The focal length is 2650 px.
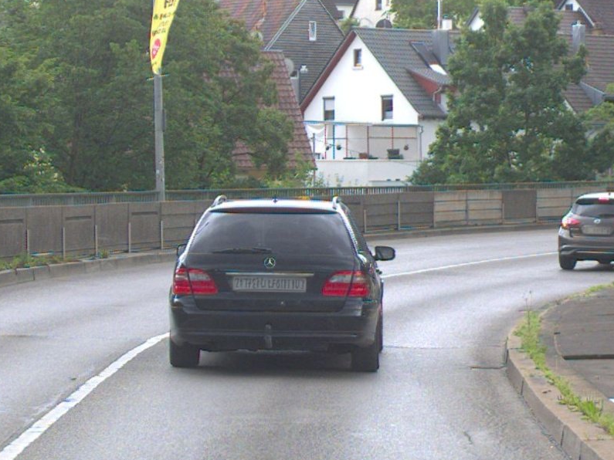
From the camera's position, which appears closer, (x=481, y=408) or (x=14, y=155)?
(x=481, y=408)

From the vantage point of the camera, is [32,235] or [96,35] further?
[96,35]

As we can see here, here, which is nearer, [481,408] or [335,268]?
[481,408]

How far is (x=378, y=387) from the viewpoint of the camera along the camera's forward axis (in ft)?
70.0

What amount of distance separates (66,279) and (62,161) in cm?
1638

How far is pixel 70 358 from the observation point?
78.7ft

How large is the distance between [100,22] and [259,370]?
38798 mm

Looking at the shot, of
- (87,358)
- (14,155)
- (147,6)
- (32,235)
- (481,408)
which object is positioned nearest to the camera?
(481,408)

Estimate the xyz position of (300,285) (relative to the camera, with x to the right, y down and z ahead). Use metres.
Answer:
(-0.05, 0.44, 21.20)

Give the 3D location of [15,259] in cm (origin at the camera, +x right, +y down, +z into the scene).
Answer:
(-431, 43, 3910)

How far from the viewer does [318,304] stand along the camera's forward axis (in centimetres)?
2122

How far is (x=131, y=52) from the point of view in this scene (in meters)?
62.2

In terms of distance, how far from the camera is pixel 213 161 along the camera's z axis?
206 feet

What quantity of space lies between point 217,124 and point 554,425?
4748cm

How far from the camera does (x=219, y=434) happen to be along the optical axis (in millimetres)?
16797

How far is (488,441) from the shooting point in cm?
1664

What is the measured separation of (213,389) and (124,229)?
25601mm

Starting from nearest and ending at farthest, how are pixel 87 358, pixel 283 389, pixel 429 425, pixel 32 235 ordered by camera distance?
pixel 429 425
pixel 283 389
pixel 87 358
pixel 32 235

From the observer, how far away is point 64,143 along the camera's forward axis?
5819 centimetres

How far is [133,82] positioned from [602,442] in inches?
1982

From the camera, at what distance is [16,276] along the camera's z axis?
123ft

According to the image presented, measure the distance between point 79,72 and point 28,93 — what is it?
152 cm

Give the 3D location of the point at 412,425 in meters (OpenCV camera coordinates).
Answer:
(0.71, 1.30, 17.73)
